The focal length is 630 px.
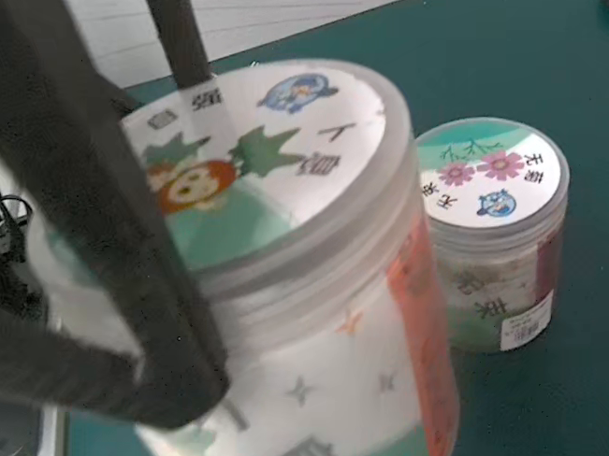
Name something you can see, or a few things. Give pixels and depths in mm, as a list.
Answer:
- pink-flower jar [492, 231]: 287 mm

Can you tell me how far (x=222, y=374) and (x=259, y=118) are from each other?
0.180 ft

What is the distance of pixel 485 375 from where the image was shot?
0.336 metres

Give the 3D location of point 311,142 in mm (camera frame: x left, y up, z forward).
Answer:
(-2, 16, 126)

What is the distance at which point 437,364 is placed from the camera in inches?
5.80

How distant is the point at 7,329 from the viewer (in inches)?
3.68

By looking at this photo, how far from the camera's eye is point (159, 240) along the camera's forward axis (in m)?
0.093

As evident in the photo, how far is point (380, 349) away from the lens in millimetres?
126

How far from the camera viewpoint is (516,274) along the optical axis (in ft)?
0.991

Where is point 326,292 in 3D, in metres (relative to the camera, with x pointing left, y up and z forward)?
(-0.004, -0.011, 0.113)

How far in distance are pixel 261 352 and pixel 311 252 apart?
0.020 meters

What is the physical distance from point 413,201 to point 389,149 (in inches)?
0.51

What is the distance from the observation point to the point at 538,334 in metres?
0.343

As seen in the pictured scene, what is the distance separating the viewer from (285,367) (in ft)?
0.384
